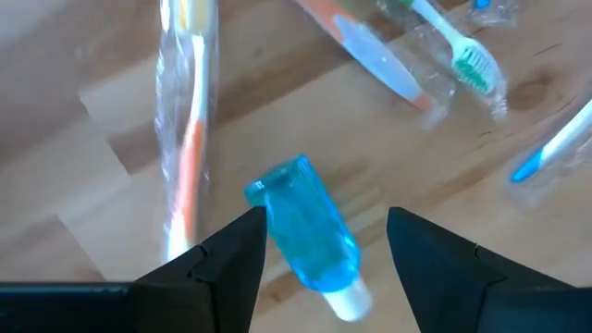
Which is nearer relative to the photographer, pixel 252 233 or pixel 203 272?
pixel 203 272

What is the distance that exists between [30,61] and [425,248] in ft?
0.580

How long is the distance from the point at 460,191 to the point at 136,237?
196 mm

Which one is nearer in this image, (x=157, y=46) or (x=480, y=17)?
(x=157, y=46)

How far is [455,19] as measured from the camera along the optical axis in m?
0.171

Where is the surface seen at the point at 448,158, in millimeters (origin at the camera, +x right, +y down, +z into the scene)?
(95, -7, 188)

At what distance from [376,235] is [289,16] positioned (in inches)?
5.33

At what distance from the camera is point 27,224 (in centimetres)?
14.5

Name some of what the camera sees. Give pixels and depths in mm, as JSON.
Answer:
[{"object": "blue tube", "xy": [310, 237], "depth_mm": 152}]

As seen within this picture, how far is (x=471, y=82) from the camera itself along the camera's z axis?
17.6 centimetres

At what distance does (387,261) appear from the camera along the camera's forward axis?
0.193 m

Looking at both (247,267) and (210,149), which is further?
(210,149)

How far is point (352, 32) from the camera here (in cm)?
15.5

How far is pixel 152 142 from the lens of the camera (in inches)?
5.91

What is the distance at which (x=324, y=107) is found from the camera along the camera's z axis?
6.52 inches

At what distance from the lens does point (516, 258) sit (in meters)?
0.216

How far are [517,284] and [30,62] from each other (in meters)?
0.192

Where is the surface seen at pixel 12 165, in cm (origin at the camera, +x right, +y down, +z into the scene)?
(-13.4, -0.2, 13.9)
